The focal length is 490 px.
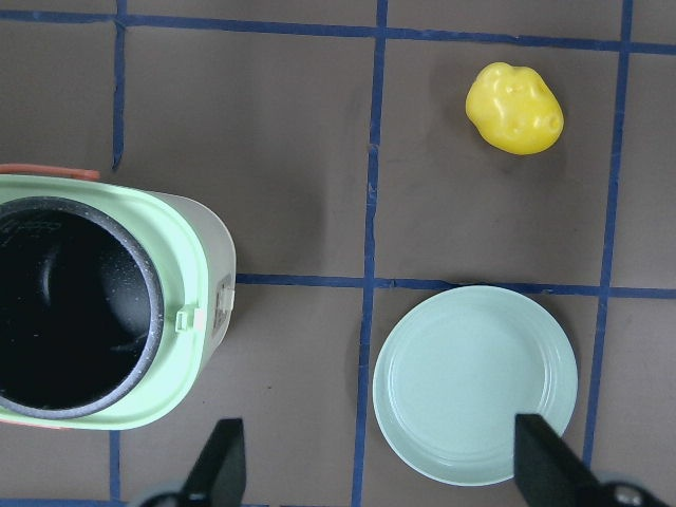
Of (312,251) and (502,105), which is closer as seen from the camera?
(502,105)

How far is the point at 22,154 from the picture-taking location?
1.514ft

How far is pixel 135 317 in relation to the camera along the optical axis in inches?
16.38

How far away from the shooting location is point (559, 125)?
0.44 m

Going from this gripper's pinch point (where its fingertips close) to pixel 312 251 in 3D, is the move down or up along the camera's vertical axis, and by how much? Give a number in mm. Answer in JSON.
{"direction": "up", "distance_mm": 58}

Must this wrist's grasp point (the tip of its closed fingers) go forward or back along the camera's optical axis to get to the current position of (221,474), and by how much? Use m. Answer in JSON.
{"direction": "back", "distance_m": 0.039}

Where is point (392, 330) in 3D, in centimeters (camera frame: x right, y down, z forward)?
(4.8, 8.0, 49.1)

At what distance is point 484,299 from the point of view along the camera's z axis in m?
0.47

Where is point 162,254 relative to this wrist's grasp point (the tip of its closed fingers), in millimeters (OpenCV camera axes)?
(-121, -58, 135)

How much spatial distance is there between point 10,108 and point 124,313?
230mm

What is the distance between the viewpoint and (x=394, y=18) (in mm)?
462

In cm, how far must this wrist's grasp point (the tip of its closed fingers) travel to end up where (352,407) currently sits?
35.2

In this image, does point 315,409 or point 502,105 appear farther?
point 315,409

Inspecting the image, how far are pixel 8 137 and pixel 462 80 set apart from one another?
0.43 meters

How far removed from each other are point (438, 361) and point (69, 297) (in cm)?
34.1

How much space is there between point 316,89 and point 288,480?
393 millimetres

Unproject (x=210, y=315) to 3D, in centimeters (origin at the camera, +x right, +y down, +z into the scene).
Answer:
(-9.0, 4.4, 32.9)

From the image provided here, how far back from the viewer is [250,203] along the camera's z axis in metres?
0.47

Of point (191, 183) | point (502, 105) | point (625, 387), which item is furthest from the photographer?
point (625, 387)

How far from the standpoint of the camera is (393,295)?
48.8 cm

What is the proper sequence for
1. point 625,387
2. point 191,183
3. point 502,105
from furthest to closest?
point 625,387 → point 191,183 → point 502,105

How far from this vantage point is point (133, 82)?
46.0cm

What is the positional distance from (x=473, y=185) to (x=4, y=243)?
394mm

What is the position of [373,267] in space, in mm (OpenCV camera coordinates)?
(29, 17, 484)

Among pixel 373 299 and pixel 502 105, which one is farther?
pixel 373 299

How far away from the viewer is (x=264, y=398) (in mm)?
493

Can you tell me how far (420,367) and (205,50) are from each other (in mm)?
369
